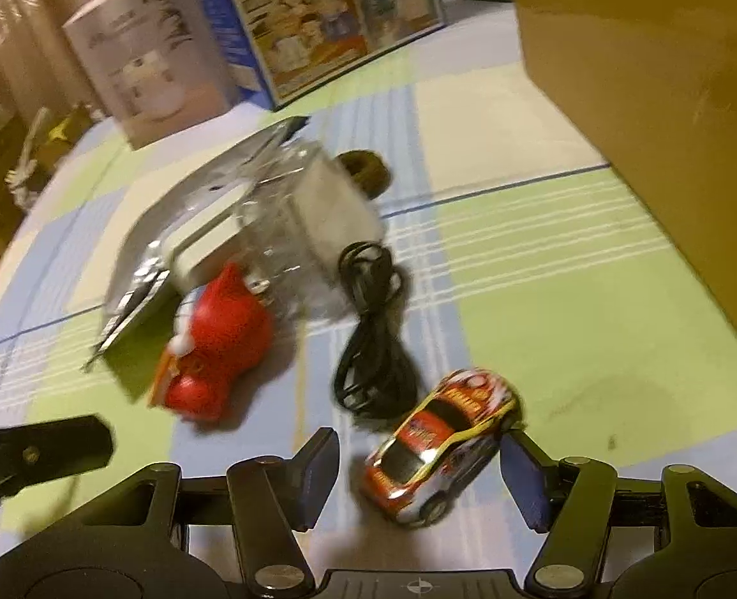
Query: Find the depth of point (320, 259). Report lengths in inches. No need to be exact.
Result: 9 inches.
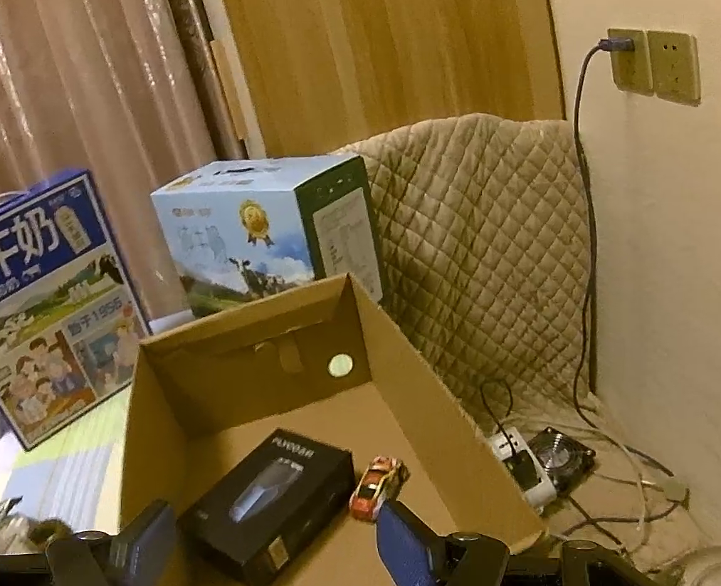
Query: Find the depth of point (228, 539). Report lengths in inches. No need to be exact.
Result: 14 inches.
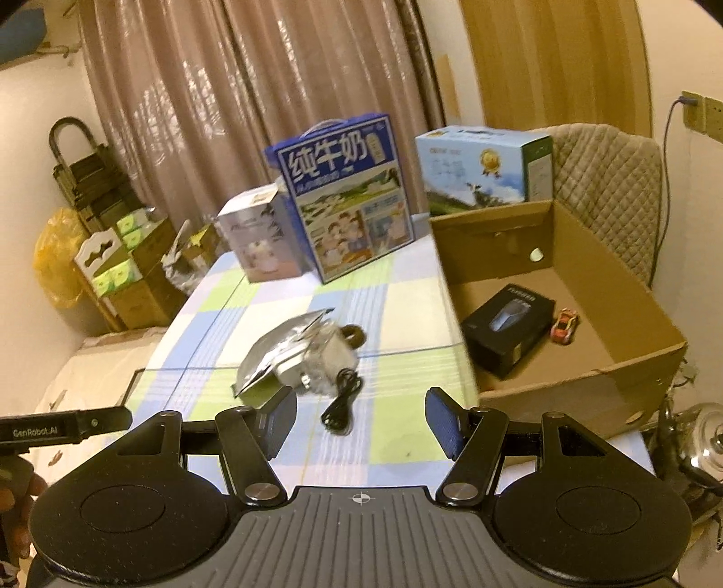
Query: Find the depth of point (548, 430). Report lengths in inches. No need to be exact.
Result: 3 inches.
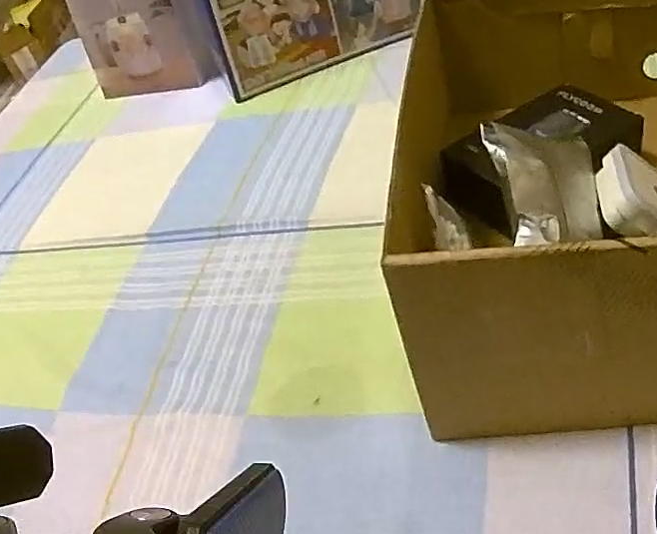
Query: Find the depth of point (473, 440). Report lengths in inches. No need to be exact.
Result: 16 inches.
